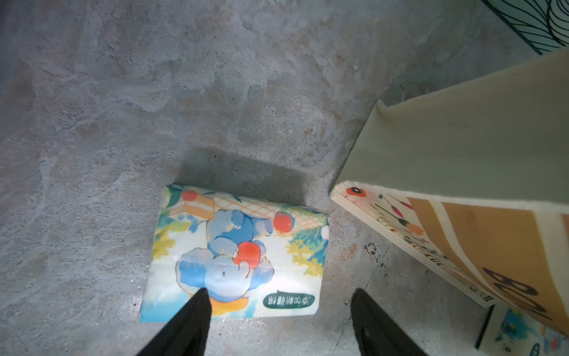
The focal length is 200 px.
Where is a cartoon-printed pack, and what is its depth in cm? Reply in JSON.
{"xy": [246, 247], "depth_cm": 15.3}
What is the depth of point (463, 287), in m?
0.320
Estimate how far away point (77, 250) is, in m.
0.166
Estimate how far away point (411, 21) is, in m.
0.283
